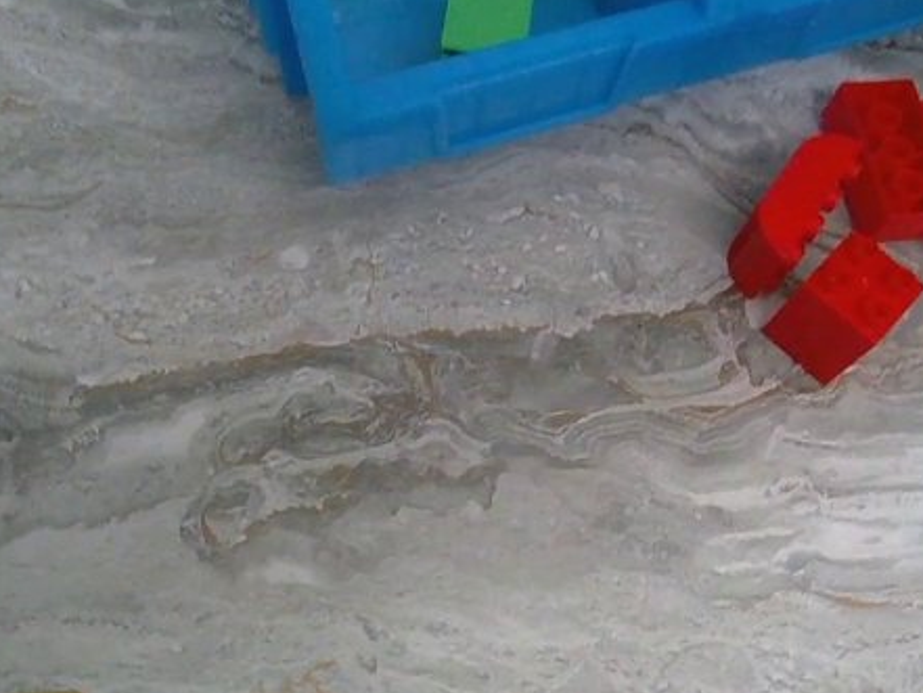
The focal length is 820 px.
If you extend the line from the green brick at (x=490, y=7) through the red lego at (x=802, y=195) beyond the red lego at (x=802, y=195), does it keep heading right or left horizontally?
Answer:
Right
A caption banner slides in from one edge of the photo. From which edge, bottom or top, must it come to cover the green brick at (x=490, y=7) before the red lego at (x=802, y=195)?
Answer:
Top
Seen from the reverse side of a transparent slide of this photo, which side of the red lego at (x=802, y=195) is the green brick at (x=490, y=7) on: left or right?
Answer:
Right
